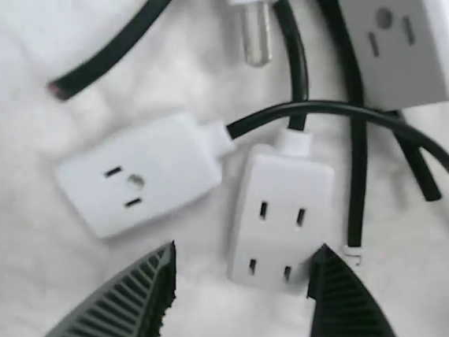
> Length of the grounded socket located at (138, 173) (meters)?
That's around 0.059m.
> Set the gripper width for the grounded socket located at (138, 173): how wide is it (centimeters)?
3.2cm wide.
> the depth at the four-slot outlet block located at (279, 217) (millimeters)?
Its depth is about 123mm.
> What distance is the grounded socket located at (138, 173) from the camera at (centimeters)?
I'd estimate 11.9cm.
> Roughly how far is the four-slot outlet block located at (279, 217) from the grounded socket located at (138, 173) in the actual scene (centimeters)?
5.1cm
